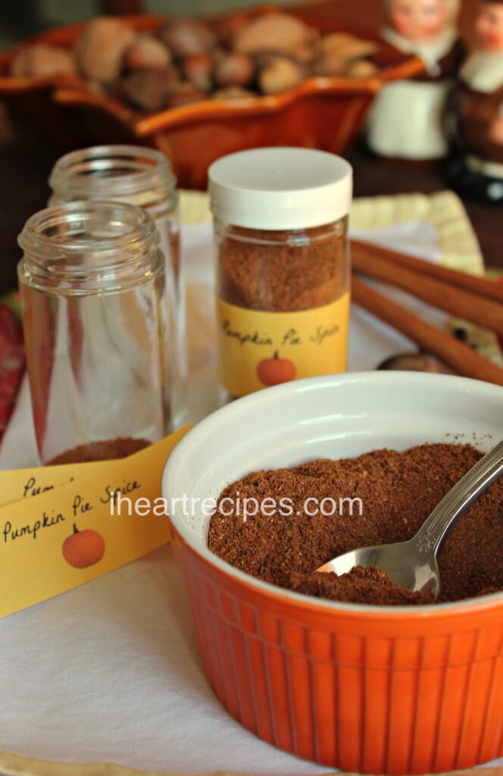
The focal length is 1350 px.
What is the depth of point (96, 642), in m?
0.400
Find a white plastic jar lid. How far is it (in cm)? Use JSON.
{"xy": [279, 188], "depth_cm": 43.4}
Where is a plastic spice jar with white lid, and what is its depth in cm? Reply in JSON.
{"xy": [281, 266], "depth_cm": 44.8}
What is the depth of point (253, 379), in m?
0.464
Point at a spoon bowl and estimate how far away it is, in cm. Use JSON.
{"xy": [393, 564], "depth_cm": 38.7}
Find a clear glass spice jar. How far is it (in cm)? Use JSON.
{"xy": [154, 198], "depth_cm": 49.9}
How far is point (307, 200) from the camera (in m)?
0.430
